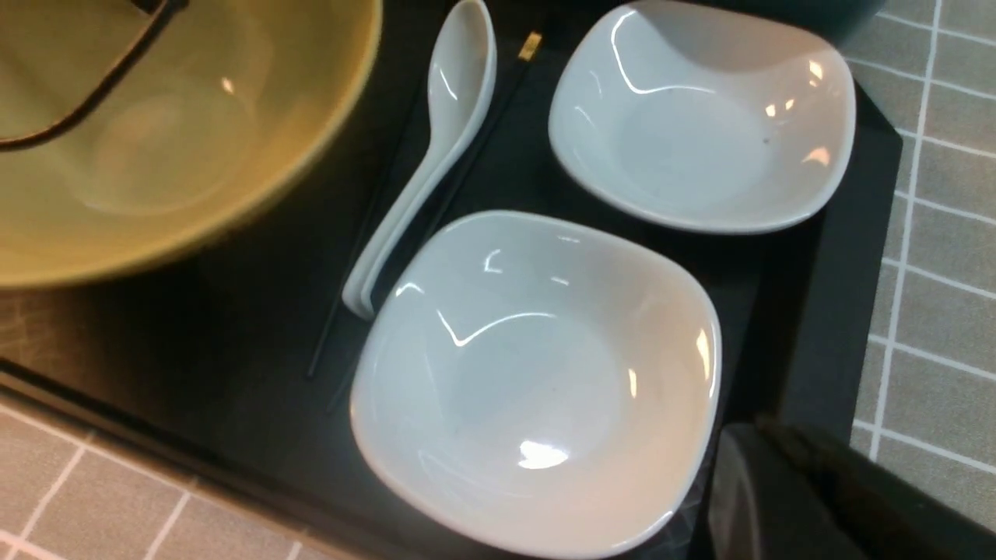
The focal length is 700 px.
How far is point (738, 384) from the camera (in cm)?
29.6
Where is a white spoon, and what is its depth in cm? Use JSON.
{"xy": [464, 57], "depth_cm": 35.5}
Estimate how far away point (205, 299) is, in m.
0.315
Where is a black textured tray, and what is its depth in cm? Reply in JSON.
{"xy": [195, 355], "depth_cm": 30.2}
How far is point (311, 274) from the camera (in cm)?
32.1
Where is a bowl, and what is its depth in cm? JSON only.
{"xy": [538, 382], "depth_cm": 29.4}
